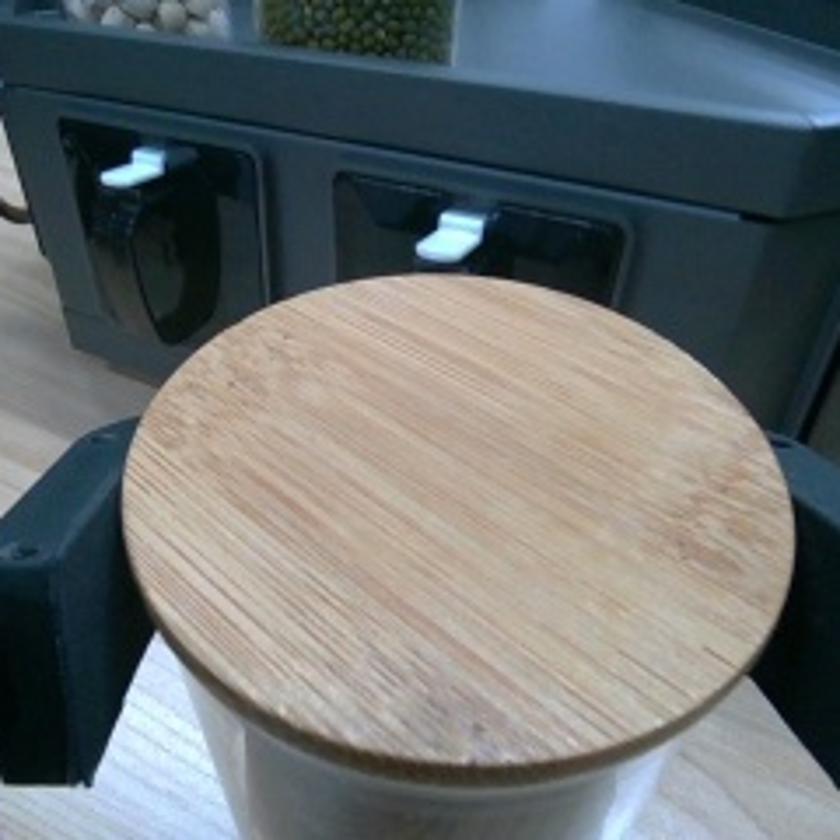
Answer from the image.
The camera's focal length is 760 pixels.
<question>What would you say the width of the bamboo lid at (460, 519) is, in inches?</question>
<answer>Just about 2.1 in.</answer>
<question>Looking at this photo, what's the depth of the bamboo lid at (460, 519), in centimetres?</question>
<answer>Roughly 6.1 cm.</answer>
